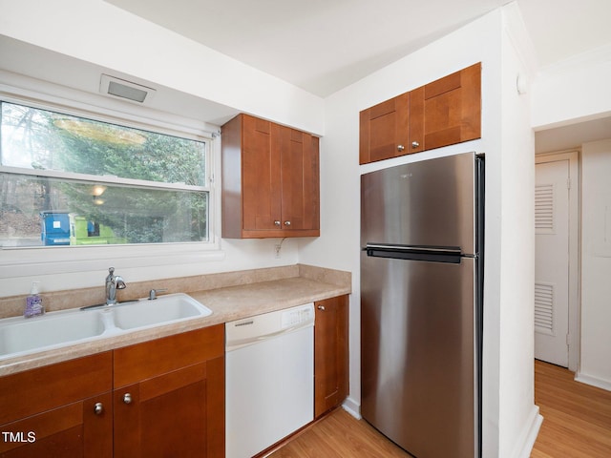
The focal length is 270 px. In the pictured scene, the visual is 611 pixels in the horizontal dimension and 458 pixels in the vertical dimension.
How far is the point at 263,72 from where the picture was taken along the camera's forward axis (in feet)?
6.33

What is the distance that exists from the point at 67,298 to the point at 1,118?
40.1 inches

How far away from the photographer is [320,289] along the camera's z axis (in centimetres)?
198

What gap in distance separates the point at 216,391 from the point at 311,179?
63.3 inches

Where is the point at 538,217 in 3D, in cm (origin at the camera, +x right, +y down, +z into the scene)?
(245, -13, 280)

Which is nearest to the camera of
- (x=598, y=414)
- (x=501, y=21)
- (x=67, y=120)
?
(x=501, y=21)

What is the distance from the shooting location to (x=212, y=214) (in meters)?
2.11

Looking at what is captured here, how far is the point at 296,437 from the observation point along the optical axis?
5.85ft

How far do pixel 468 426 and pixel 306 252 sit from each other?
1.59 m

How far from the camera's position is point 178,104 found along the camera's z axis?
67.9 inches

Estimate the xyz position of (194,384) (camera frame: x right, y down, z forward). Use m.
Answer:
(-0.55, 0.77, 1.33)

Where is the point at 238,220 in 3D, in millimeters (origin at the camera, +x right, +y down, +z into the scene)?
(-471, -57, 1869)

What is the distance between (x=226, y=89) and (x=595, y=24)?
2.09 m

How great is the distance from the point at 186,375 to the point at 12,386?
601mm

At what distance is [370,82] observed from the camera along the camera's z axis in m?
1.92

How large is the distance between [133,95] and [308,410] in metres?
2.31

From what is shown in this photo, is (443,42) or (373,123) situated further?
(373,123)

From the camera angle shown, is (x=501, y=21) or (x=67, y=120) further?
(x=67, y=120)

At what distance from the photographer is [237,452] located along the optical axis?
1.49 m

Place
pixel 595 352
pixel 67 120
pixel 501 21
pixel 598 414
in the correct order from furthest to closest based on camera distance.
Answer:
pixel 595 352 > pixel 598 414 > pixel 67 120 > pixel 501 21

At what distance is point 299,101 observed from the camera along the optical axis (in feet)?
7.00

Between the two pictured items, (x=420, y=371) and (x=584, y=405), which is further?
(x=584, y=405)

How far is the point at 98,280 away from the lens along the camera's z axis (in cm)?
160
